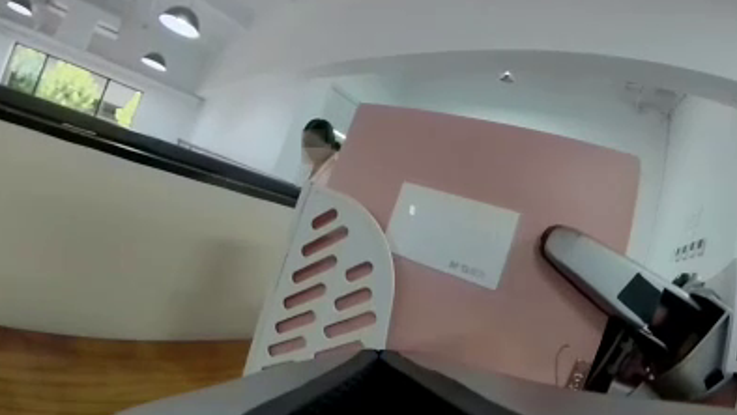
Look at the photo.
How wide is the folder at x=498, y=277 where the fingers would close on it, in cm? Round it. 5 cm
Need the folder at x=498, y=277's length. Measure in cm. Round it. 8 cm
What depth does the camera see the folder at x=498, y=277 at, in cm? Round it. 16 cm
